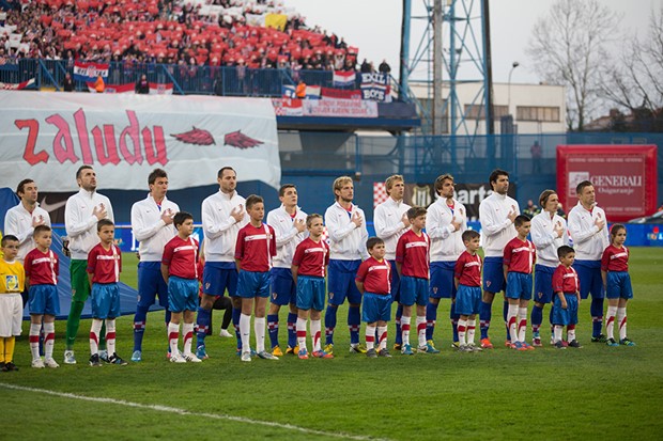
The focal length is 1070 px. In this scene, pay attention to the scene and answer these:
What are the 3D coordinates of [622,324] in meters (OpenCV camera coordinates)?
(3.82, 1.36, 13.99)

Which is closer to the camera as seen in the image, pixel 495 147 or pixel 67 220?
pixel 67 220

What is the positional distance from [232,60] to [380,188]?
25.2 feet

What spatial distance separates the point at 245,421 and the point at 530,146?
116 ft

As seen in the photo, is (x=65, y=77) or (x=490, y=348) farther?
(x=65, y=77)

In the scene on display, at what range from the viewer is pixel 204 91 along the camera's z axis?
40.8 metres

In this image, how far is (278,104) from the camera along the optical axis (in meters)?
41.2

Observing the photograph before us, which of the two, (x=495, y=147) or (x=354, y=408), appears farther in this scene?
(x=495, y=147)

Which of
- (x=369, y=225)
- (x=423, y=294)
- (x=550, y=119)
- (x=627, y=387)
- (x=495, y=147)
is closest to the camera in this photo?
(x=627, y=387)

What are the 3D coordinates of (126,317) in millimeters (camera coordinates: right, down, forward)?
(-3353, 1593, 17453)

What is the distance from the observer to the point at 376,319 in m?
12.5

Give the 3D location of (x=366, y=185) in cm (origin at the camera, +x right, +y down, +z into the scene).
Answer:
(133, -135, 4091)

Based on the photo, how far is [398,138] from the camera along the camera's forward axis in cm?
4181

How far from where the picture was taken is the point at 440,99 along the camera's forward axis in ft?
150

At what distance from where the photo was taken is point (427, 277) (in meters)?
12.8

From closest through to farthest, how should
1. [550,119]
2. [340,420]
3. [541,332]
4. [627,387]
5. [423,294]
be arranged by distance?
[340,420] < [627,387] < [423,294] < [541,332] < [550,119]

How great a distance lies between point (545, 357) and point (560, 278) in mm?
1394

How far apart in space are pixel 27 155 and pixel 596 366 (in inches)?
1115

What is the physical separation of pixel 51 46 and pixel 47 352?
29316 millimetres

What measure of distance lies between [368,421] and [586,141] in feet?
120

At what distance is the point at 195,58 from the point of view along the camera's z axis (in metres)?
41.0

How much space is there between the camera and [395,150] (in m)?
41.9

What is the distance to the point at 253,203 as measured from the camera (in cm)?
1219
